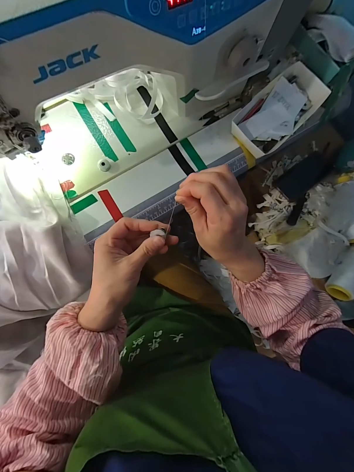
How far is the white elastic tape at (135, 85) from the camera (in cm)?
38.9
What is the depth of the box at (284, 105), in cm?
40.7
